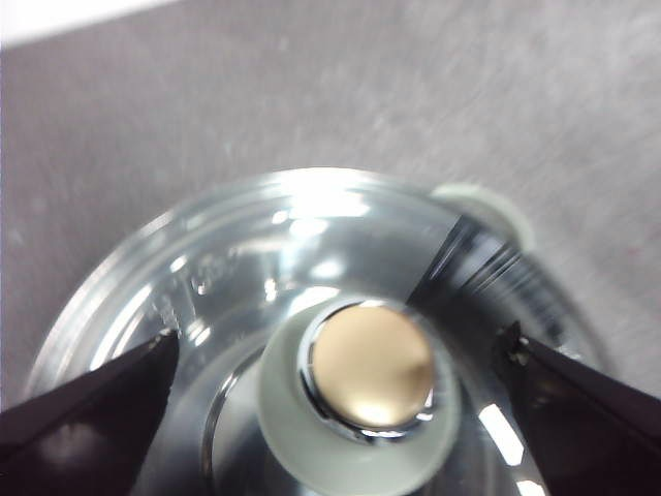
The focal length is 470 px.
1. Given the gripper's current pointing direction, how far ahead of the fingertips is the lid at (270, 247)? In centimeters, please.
12.1cm.
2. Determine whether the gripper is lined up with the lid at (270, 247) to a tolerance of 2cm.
No.
